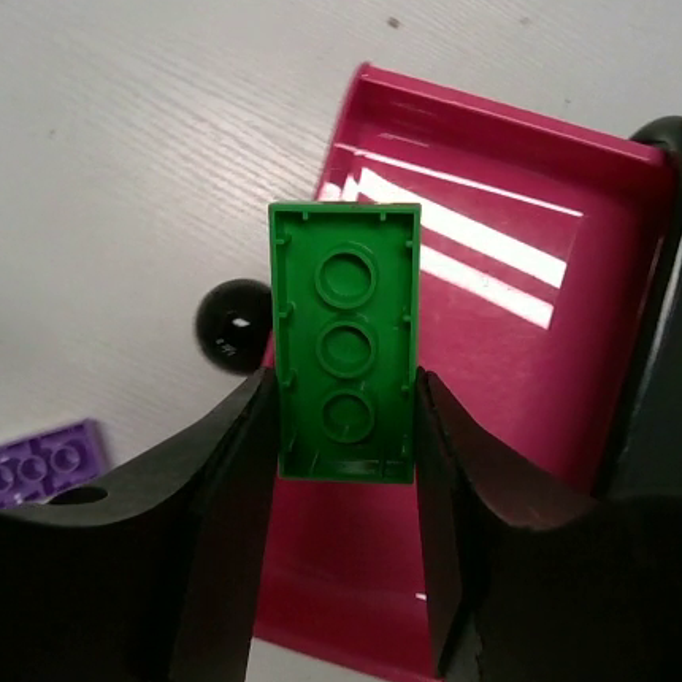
With the camera looking straight north, which compass direction, west or east, leads from the purple lego located at (x=34, y=468) toward the lime-green lego located at (x=344, y=257)?
east
If this photo were flipped upside down, would the lime-green lego located at (x=344, y=257) appear above the purple lego located at (x=34, y=468)?
no
If a scanner bar swept this photo starting at its right side, which would it pass over sooner, the lime-green lego located at (x=344, y=257) or the purple lego located at (x=34, y=468)?
the lime-green lego
If the camera's view of one object were obstructed by the other after lining them up, which would be getting obstructed, the purple lego located at (x=34, y=468) or the lime-green lego located at (x=344, y=257)?
the purple lego
